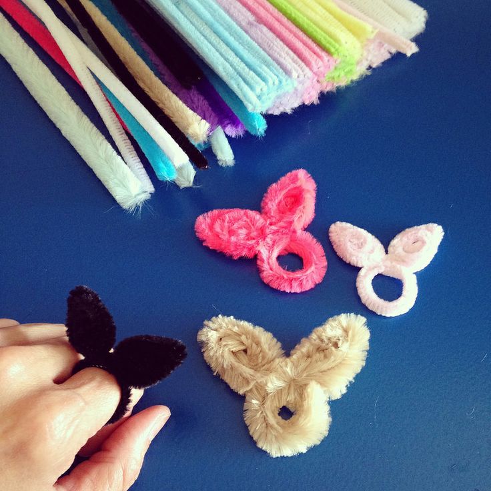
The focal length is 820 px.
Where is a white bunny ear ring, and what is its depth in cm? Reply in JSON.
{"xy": [387, 264], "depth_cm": 42.2}
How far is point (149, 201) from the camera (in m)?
0.45
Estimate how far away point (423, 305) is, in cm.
41.6
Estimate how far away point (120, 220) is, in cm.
44.0
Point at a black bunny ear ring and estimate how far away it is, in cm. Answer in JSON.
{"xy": [125, 355], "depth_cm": 33.8}
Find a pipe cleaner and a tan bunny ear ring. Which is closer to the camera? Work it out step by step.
Pipe cleaner: at (137, 112), depth: about 44.3 cm
Tan bunny ear ring: at (285, 376), depth: about 38.5 cm
Depths: 38.5 < 44.3
Closer to the camera: tan bunny ear ring
